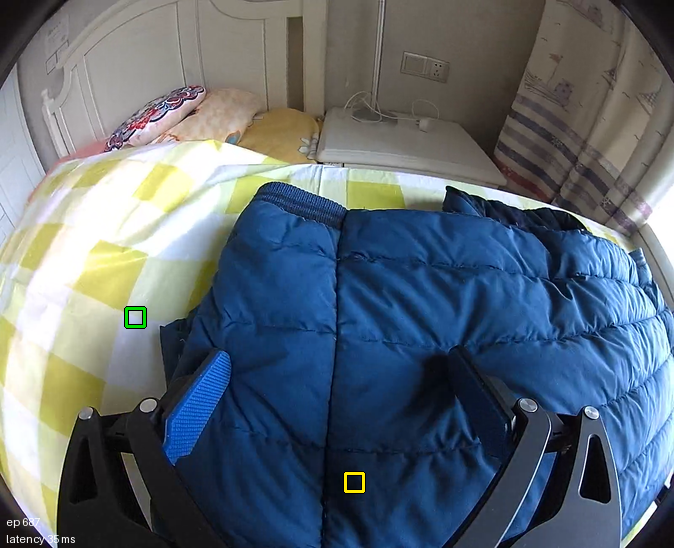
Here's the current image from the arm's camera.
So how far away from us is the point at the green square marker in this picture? Around 0.15 metres.
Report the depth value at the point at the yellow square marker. Close to 0.08 metres.
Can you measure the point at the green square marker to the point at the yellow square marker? ~0.18 metres
